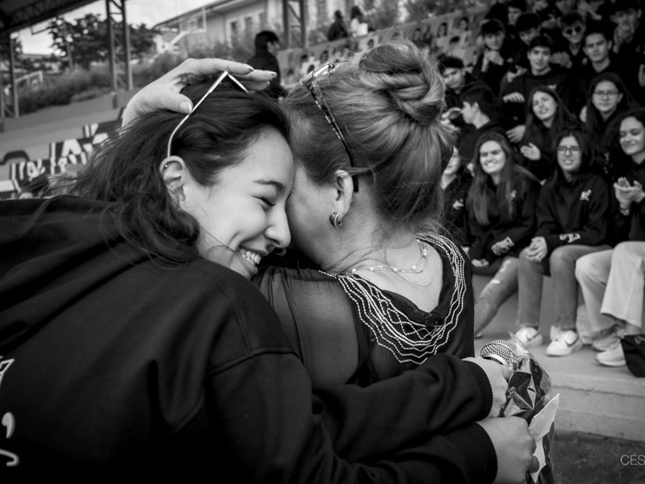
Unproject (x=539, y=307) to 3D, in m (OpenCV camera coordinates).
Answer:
(1.64, 0.49, 5.30)

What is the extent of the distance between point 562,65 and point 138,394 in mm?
7142

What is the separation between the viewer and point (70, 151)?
14.3 metres

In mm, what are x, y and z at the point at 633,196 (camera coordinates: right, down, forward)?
(2249, -327, 5062)

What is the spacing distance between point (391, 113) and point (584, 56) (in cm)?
659

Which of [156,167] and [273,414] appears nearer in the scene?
[273,414]

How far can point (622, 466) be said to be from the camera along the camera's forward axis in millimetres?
3579

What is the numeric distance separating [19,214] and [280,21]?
36128 mm

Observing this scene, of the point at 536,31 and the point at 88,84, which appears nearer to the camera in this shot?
the point at 536,31

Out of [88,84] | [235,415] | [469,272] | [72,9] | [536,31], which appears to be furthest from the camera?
[88,84]

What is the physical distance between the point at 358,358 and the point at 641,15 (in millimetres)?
7788

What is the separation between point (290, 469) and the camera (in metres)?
1.16

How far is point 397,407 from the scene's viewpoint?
1401mm

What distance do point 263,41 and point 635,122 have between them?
5.20m

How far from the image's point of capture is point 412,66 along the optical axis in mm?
1634

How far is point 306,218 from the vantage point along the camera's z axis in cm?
170

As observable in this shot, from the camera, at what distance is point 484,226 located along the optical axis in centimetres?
581

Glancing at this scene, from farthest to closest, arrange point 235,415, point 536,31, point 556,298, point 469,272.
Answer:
1. point 536,31
2. point 556,298
3. point 469,272
4. point 235,415

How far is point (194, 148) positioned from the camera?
1.46 metres

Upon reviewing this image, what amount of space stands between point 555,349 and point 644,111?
195 centimetres

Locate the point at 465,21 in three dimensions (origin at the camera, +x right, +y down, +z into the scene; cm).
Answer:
(236, -364, 1161)

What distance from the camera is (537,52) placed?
711 centimetres

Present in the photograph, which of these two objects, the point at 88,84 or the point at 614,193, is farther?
the point at 88,84
